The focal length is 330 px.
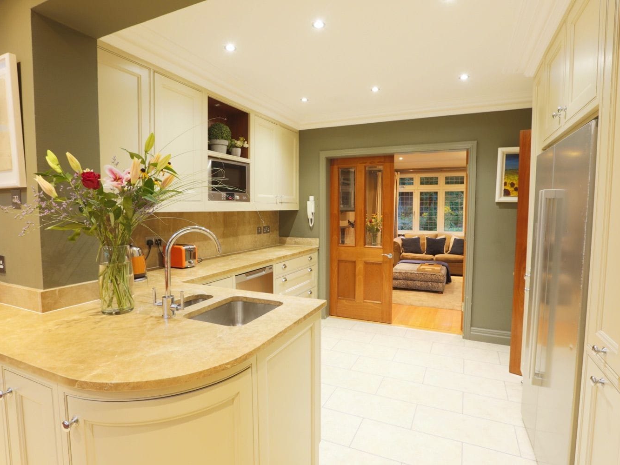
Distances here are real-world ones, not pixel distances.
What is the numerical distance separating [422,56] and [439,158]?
17.5 feet

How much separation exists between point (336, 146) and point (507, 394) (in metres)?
3.12

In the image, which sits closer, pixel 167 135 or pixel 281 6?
pixel 281 6

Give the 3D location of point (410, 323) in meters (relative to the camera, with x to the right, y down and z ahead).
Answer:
(1.28, 1.17, 4.21)

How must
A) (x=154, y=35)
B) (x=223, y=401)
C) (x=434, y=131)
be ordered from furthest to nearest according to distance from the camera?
(x=434, y=131), (x=154, y=35), (x=223, y=401)

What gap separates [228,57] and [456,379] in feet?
10.6

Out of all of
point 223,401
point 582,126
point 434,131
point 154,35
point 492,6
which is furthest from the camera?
point 434,131

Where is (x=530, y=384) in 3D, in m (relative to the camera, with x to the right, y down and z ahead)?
(1.36, 0.94, 2.02)

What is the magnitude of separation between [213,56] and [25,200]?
5.37 ft

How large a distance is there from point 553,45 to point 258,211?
304 centimetres

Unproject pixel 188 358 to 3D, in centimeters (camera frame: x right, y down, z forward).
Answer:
(-40, 42, 111)

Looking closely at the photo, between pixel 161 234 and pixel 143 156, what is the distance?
2.75 ft

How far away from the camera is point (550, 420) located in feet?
5.40

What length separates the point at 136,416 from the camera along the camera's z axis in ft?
3.28

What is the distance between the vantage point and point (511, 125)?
338 cm

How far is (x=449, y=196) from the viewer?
8394mm

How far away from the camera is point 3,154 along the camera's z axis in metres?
1.66

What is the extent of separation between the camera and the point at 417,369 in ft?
9.81

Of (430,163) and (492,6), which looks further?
(430,163)

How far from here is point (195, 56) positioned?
2.55 m

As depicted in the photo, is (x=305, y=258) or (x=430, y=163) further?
(x=430, y=163)

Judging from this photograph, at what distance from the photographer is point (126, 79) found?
223 centimetres

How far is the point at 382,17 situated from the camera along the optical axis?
1.99m
